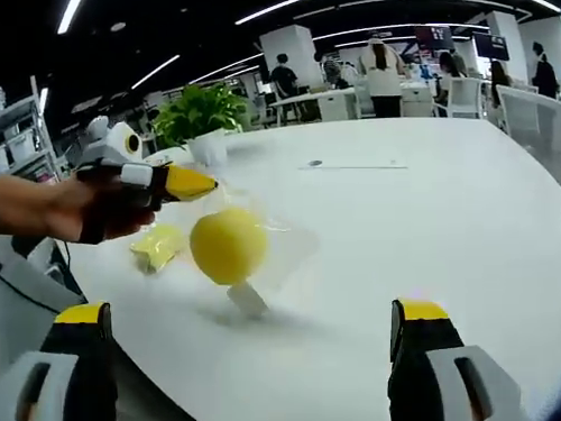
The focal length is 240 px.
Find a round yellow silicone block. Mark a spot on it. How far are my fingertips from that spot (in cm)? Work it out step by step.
Where the fingertips would meet: at (271, 298), depth ≈ 12.8 cm
Round yellow silicone block: at (229, 239), depth ≈ 21.5 cm
Forward = object depth − fingertip depth = 21.5 − 12.8 = 8.7 cm
Right of the fingertips ≈ -3.2 cm
Down from the fingertips ≈ -2.1 cm
Distance = √(forward² + right² + down²) = √(8.7² + (-3.2)² + (-2.1)²) = 9.5 cm
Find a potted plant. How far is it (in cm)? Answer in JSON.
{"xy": [196, 120], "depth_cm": 81.8}
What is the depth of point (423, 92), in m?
2.138
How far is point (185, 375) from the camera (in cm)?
18.8
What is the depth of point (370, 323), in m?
0.194
